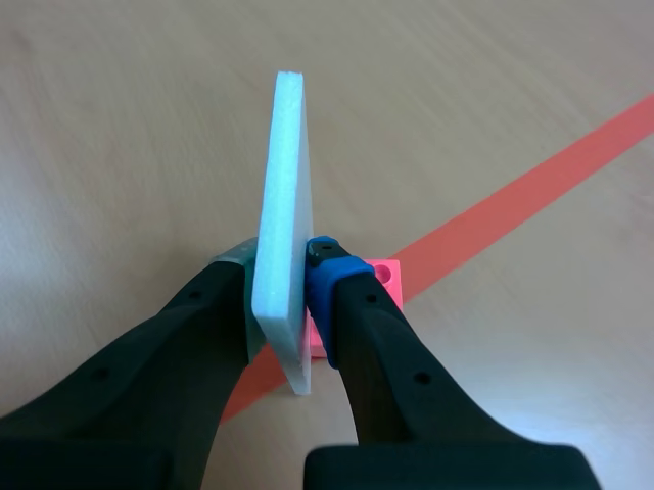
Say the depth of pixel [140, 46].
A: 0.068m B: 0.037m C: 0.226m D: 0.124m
C: 0.226m
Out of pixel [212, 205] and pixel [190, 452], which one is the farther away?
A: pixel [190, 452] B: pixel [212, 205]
B: pixel [212, 205]
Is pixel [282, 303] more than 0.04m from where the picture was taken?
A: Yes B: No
A: Yes
